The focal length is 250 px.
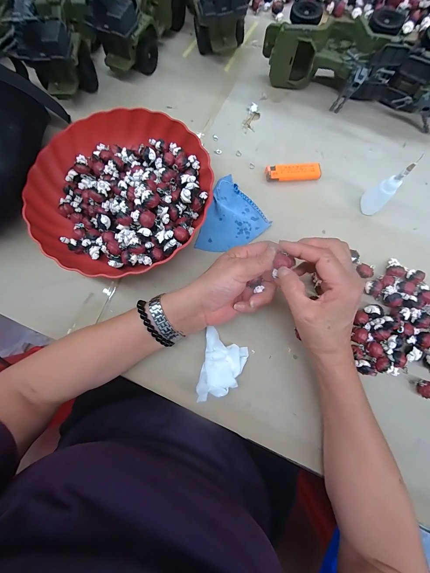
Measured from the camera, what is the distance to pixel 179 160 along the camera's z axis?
0.340 meters

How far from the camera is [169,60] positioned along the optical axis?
17.66 inches

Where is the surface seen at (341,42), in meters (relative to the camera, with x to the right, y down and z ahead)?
(0.188, -0.363, 0.370)

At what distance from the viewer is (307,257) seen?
0.818 ft

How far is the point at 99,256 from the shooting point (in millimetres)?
335

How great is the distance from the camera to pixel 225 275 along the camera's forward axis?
0.265 metres

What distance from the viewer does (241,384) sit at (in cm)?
31.7

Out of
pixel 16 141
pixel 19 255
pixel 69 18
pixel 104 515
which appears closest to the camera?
pixel 104 515

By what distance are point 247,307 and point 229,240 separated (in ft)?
0.359

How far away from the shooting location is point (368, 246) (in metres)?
0.358

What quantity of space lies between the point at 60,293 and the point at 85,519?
256 mm

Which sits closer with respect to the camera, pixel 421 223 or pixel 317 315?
pixel 317 315

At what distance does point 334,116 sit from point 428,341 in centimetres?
36.8

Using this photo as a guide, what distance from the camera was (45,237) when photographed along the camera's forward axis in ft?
1.048

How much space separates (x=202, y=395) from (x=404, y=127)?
51.6cm

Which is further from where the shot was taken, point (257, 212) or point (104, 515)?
point (257, 212)

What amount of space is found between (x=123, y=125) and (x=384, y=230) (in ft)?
1.368

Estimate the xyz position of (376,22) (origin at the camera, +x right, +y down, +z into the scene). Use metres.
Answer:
(0.228, -0.375, 0.353)

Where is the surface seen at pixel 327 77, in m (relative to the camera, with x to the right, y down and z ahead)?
(0.193, -0.360, 0.428)

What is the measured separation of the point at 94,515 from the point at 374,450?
0.264 metres

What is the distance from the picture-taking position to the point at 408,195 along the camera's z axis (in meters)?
0.378

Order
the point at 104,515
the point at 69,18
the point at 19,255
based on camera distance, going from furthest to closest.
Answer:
1. the point at 69,18
2. the point at 19,255
3. the point at 104,515
